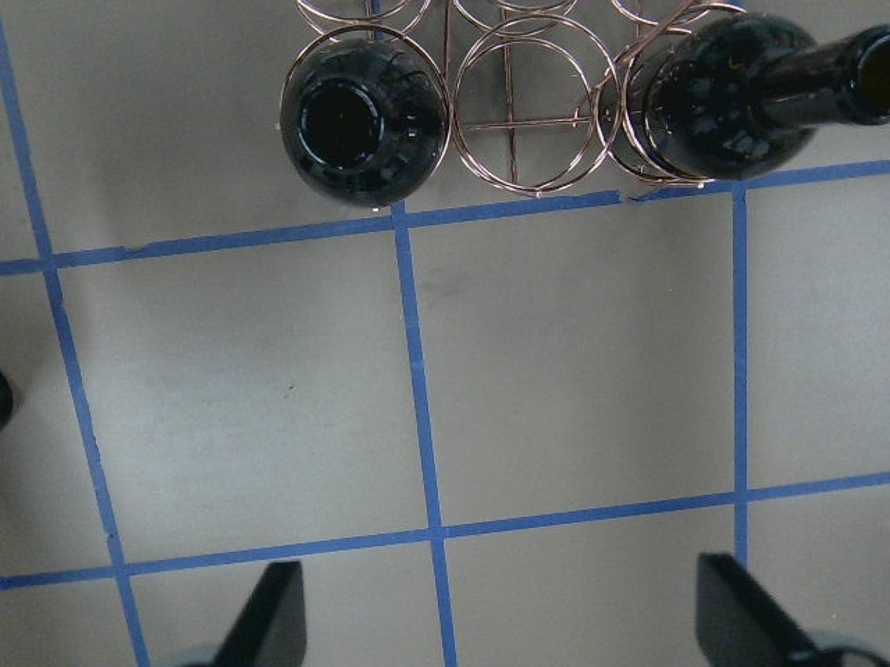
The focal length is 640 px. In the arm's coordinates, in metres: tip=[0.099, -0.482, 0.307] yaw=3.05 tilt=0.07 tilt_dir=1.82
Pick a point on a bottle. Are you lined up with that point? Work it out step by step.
Bottle: pixel (363, 103)
Where the gripper would land: (455, 346)
Gap right in the image: about -0.033 m
Gap up in the image: about 0.120 m
Image right, in the arm's axes = (cos(yaw), sin(yaw)) = (cos(3.05), sin(3.05)) = (-0.996, 0.091)
Image up, in the arm's axes = (-sin(yaw), cos(yaw)) = (-0.091, -0.996)
Move = gap right * image right + gap up * image up = -0.033 * (-0.996, 0.091) + 0.120 * (-0.091, -0.996) = (0.022, -0.123) m
Target = tip + move = (0.099, -0.482) + (0.022, -0.123) = (0.121, -0.605) m
Length of the move = sqrt(0.022^2 + (-0.123)^2) = 0.125 m
Lined up (within 0.02 m)? 0.125 >= 0.02, so no
